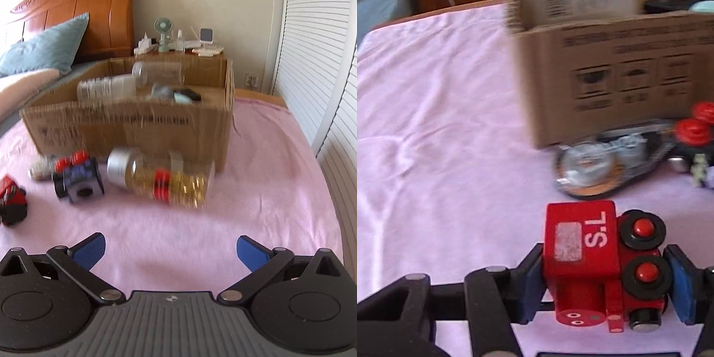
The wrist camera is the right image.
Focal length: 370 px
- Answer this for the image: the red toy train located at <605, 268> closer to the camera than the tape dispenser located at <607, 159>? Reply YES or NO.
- YES.
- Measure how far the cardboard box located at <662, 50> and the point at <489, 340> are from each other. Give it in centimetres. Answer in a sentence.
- That's roughly 16.5 cm.
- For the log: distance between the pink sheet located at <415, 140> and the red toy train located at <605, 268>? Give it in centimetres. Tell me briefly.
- Around 16.8 cm.
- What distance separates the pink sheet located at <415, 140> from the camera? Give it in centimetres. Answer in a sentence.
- I'd say 24.1 cm.
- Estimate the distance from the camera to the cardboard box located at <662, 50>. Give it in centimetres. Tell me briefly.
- 17.7 cm.
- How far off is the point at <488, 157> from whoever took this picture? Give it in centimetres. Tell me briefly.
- 22.2 cm, roughly.
